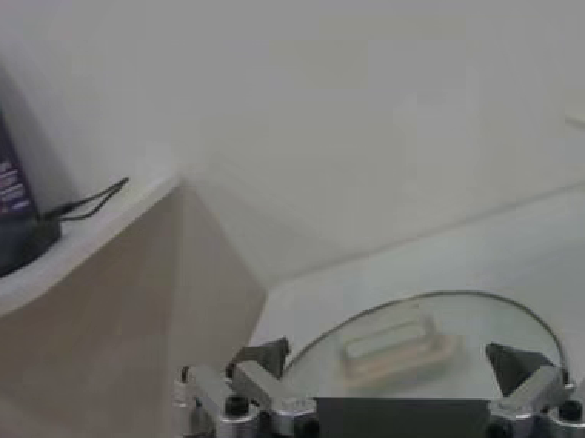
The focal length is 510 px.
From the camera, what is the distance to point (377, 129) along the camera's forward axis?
0.675m

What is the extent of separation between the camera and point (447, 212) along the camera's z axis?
69.5cm

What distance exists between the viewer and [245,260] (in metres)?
0.774

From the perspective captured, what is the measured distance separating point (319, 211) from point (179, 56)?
275 mm

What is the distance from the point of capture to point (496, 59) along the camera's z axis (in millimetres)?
619

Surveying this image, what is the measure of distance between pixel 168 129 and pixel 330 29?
259 mm

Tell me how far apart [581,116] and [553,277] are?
8.99 inches

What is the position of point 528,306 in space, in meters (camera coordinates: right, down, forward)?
(0.230, 0.086, 0.464)

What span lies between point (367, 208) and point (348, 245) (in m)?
0.063

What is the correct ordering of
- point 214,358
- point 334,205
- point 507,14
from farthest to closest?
point 214,358, point 334,205, point 507,14

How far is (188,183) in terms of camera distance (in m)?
0.749

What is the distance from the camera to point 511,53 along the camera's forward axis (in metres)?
0.613

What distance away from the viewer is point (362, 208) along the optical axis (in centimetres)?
71.5

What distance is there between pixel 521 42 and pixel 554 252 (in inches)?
10.80

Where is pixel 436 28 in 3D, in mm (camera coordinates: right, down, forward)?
(181, -240, 620)

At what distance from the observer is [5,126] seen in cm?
71.3

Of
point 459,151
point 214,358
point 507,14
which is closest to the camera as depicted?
point 507,14

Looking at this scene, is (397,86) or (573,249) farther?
(397,86)

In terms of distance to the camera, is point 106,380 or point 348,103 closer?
point 348,103

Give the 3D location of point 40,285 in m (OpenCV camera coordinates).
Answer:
(-0.209, 0.056, 0.462)

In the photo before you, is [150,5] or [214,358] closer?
[150,5]

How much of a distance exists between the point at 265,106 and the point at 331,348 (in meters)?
0.336

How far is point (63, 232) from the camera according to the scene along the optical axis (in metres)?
0.604
